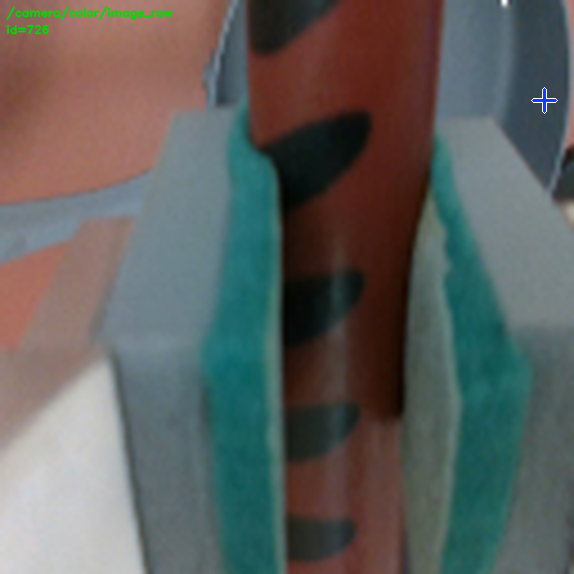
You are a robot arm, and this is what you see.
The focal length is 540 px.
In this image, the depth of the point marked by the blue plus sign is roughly 25.2cm.
